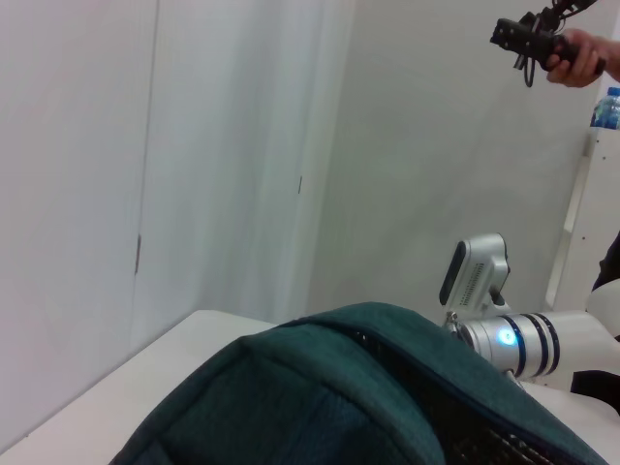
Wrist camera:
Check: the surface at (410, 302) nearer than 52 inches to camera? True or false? false
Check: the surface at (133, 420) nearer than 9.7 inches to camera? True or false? false
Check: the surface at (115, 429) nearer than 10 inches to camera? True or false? false
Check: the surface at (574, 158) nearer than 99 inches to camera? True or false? true
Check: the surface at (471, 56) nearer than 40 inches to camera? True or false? false
